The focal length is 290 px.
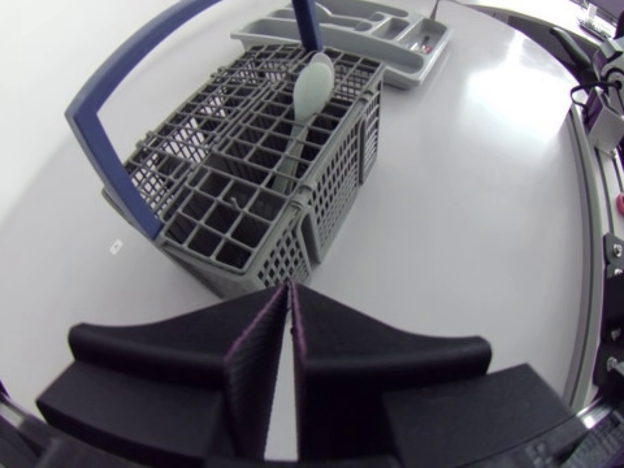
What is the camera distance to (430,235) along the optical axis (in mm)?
269

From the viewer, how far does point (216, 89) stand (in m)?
0.230

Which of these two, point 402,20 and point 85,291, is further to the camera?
point 402,20

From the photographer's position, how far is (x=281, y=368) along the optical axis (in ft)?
0.736

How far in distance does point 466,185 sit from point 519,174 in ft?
0.280

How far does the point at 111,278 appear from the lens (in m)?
0.280

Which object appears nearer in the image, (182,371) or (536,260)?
(182,371)

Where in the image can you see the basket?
(255,182)

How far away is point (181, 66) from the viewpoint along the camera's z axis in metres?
0.516

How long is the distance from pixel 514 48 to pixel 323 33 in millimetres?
457

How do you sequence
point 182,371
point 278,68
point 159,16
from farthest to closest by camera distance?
1. point 278,68
2. point 159,16
3. point 182,371

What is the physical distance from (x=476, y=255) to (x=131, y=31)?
0.788m

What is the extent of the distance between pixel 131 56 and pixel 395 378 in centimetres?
14.6

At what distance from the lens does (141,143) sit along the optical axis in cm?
19.8

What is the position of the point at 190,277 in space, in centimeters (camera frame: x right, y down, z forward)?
(-12.0, 4.5, 27.4)

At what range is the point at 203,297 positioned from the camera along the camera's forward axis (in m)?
0.262

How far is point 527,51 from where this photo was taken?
17.96 inches

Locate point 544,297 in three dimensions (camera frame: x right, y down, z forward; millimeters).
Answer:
(229, 67, 220)
